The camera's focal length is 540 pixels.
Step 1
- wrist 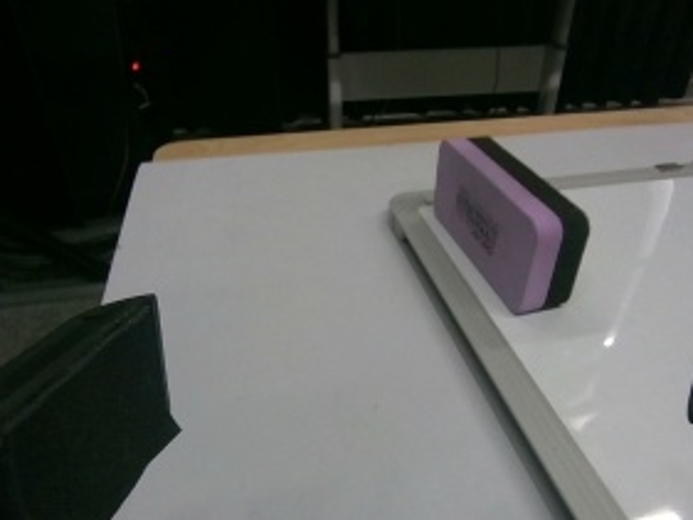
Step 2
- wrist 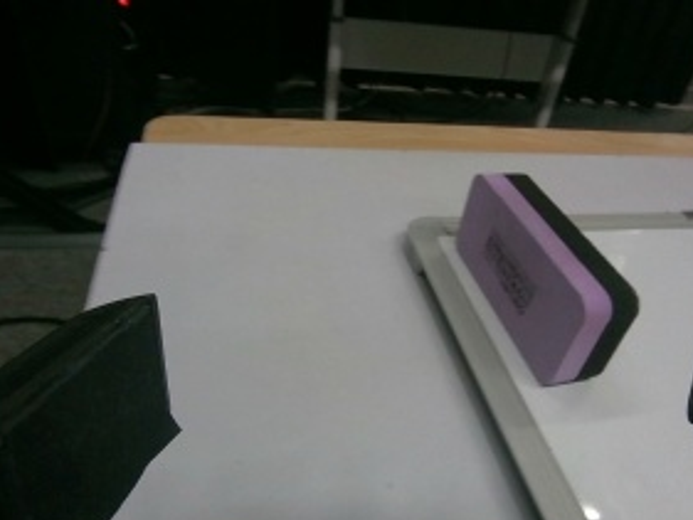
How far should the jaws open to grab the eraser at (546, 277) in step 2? Approx. 2.2 in.
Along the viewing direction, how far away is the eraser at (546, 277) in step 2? Approx. 9.1 in.
